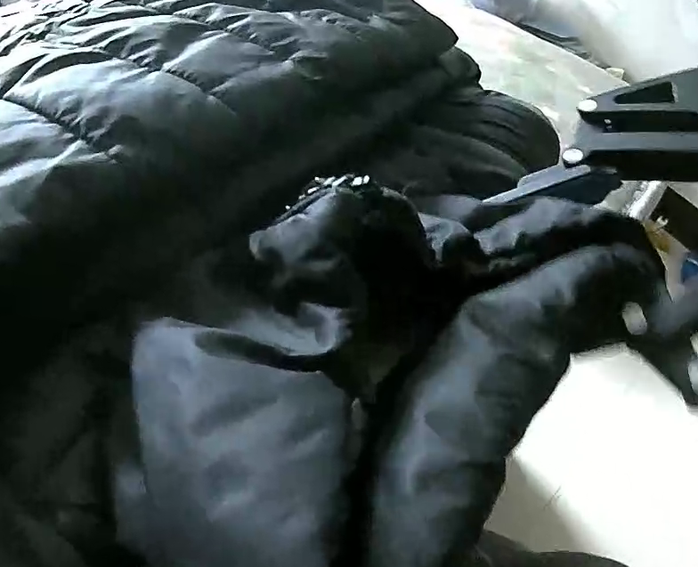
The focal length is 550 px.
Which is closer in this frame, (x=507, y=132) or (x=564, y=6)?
(x=507, y=132)

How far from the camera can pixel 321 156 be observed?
206 mm

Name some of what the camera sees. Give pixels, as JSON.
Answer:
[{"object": "black puffer jacket", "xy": [14, 172]}]

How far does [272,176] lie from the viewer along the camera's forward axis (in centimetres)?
18.9

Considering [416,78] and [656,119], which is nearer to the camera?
[656,119]

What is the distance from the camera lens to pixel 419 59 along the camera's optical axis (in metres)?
0.265

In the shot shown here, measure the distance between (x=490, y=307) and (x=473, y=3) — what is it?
1730 millimetres

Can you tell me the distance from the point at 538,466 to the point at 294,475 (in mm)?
1036

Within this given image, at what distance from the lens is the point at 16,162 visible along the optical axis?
13.8 centimetres

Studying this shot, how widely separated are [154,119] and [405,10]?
0.614 feet

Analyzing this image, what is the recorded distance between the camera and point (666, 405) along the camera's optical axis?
1.180 meters

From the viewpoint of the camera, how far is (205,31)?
213 mm

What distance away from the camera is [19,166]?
0.448ft

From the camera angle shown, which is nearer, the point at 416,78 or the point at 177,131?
the point at 177,131

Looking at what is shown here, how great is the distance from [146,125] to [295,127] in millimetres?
61

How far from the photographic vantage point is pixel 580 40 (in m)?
1.606

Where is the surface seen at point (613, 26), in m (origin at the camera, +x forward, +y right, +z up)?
(1.507, 0.848, 0.879)

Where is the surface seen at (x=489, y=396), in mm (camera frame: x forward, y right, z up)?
(99, 26, -20)
